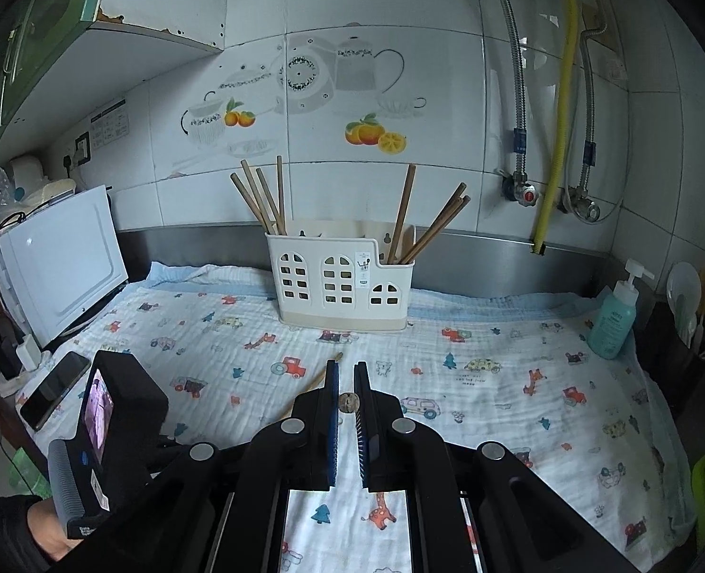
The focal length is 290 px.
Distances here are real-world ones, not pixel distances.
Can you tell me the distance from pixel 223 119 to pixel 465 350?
56.6 centimetres

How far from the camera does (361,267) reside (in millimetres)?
368

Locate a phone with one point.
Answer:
(54, 389)

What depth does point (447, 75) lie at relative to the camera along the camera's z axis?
0.361 meters

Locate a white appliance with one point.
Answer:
(63, 268)

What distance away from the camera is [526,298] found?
0.481m

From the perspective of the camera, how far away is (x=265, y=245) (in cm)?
52.5

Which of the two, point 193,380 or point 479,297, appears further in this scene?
point 479,297

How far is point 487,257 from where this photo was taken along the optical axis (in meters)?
0.471

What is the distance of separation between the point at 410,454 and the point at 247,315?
16.71 inches

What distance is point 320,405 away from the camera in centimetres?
8.9

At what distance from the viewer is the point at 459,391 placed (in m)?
0.314

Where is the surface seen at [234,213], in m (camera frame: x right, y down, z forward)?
(-0.231, -0.145, 0.532)

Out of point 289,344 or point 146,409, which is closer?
point 146,409

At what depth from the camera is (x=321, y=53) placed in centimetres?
37.0

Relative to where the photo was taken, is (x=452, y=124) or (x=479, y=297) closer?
(x=452, y=124)

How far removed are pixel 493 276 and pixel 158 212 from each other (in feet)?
2.363

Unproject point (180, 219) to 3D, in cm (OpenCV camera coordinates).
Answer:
(-37.9, -15.2, 55.5)

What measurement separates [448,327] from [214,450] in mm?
407

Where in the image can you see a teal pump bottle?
[616,316]
